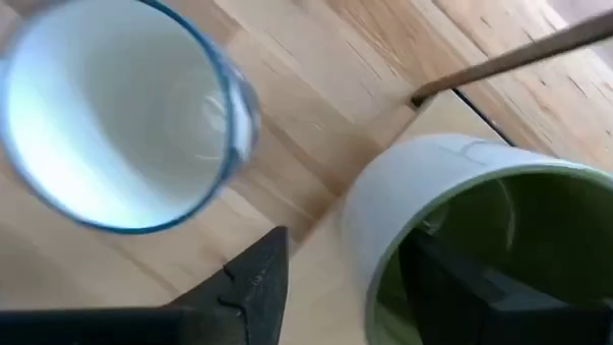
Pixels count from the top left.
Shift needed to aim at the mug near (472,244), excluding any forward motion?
right: 6.9 cm; down: 3.2 cm

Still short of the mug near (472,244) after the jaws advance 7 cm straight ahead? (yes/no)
no

